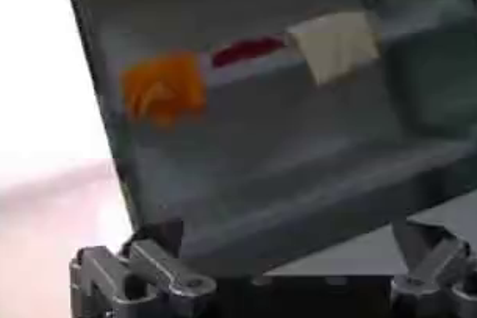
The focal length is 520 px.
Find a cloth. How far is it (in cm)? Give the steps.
Pixel: (335, 38)
Edges: (323, 15), (349, 71)
Apparent size = √((349 - 323)² + (71 - 15)²) = 62 px
Physical size ≈ 15.4 cm
Depth = focal length × physical size / apparent size = 520 × 15.4 / 62 = 129.2 cm
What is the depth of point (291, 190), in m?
1.374
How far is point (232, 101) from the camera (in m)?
1.593
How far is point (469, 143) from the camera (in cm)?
140.6
